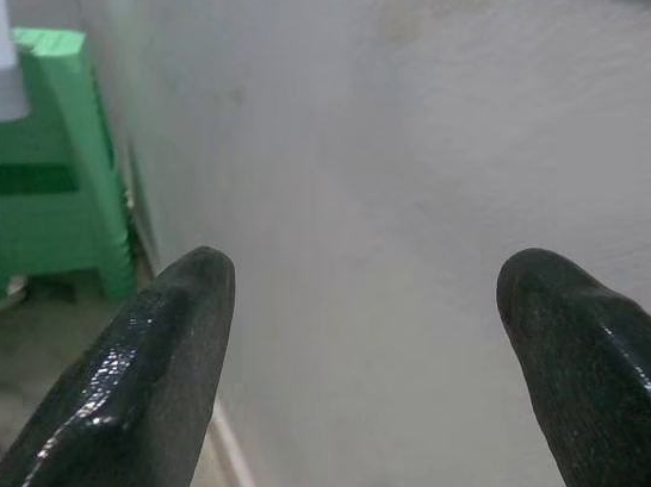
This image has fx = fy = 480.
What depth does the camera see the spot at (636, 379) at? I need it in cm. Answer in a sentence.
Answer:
In camera coordinates, the spot at (636, 379) has a depth of 6.2 cm.
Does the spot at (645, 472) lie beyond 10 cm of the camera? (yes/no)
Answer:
no
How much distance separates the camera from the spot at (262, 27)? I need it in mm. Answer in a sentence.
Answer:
In camera coordinates, the spot at (262, 27) has a depth of 406 mm.
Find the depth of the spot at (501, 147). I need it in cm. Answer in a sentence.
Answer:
From where the picture was taken, the spot at (501, 147) is about 21.0 cm away.
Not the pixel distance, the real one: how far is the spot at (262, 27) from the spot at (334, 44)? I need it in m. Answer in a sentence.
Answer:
Going straight from the spot at (262, 27) to the spot at (334, 44) covers 0.122 m.
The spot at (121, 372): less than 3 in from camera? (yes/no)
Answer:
yes
